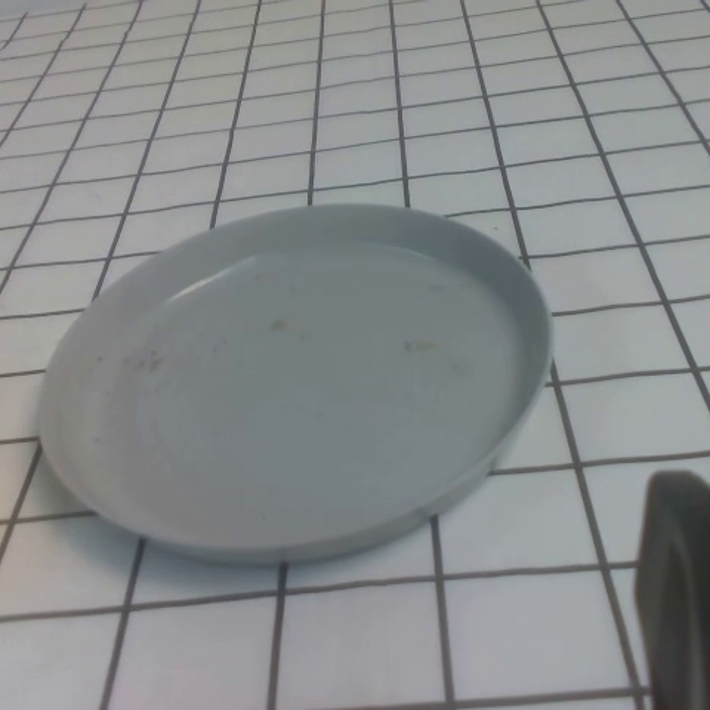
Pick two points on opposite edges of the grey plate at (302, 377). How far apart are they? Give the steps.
Actual span ≈ 19.7 cm
Opposite edges: (39, 421), (551, 348)
Span in pixels = sqrt((551 - 39)^2 + (421 - 348)^2) = 517 px
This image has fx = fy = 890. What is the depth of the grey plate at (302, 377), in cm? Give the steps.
Depth = focal length * actual span / span in pixels = 890 * 19.7 / 517 = 33.9 cm
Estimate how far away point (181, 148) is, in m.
0.558
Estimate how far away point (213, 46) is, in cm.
67.9
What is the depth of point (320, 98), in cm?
58.8
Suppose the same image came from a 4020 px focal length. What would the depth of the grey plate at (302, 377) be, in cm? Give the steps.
Depth = focal length * actual span / span in pixels = 4020 * 19.7 / 517 = 153.2 cm
